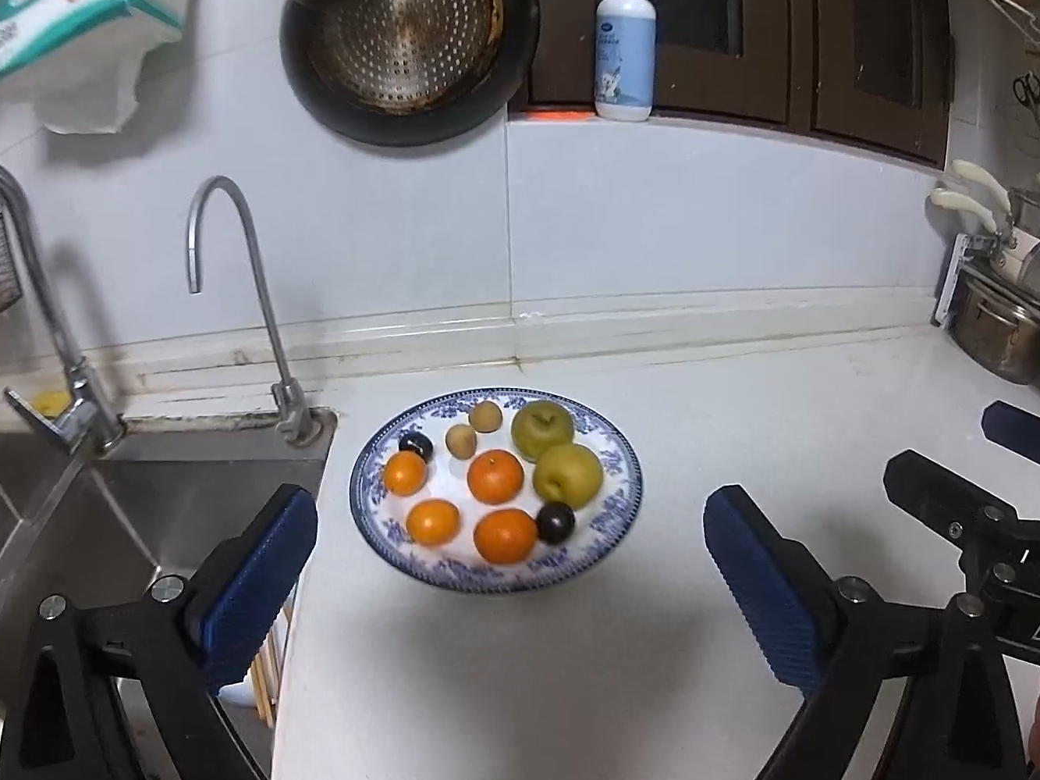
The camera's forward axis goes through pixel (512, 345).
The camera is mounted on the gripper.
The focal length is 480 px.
(1) Estimate the camera-relative 3D coordinates of the slim chrome faucet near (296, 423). Units: inches. Axes: x right, y down, z forward.
Solution: -7.7, 2.5, 15.9
(2) quick one: x, y, z of the green apple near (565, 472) from the camera in inches? axes x right, y down, z forward.
Solution: 1.5, 3.2, 12.4
